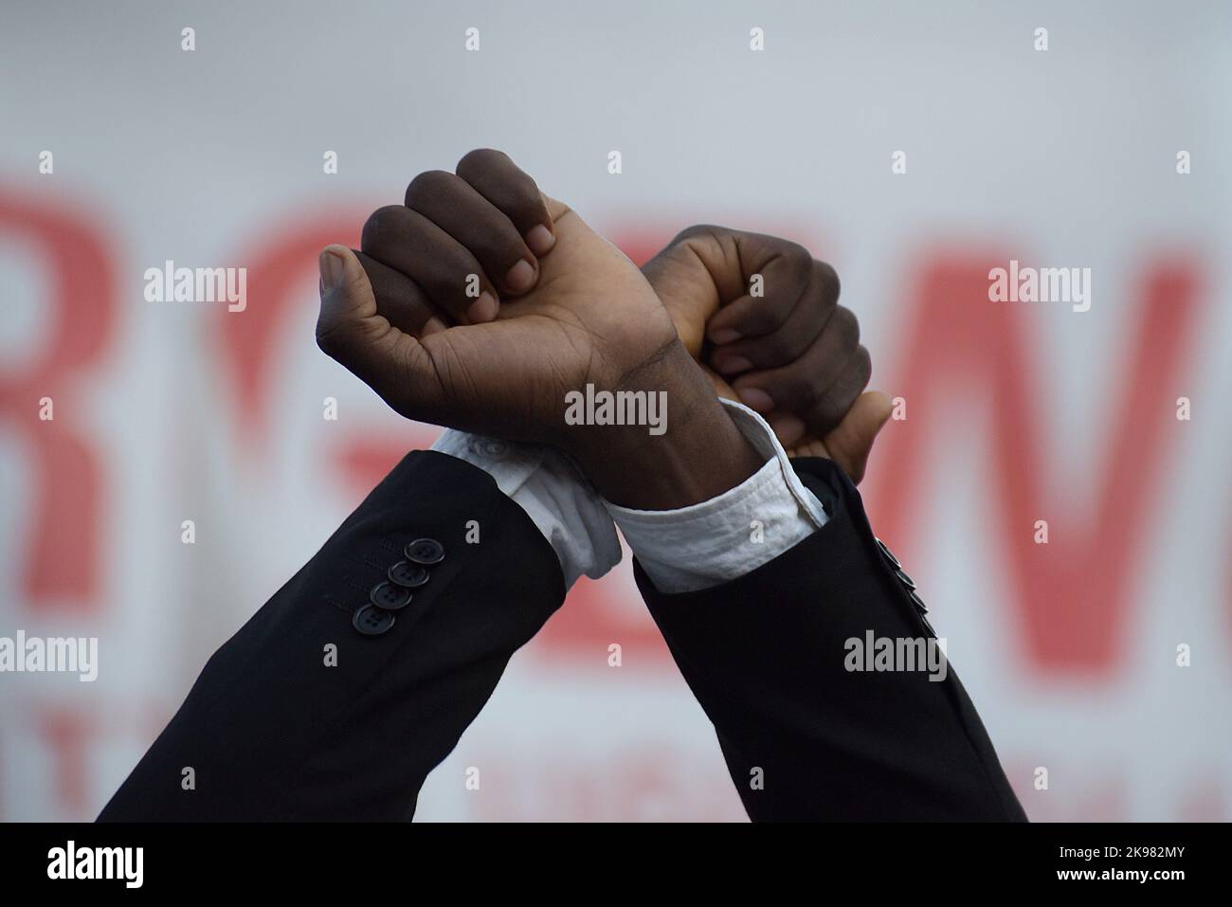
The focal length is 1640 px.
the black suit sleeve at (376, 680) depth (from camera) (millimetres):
777
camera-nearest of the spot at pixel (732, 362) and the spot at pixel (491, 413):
spot at pixel (491, 413)
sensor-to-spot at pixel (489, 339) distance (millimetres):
789
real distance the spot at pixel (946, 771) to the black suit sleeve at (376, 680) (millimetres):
278
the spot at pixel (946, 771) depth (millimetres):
798
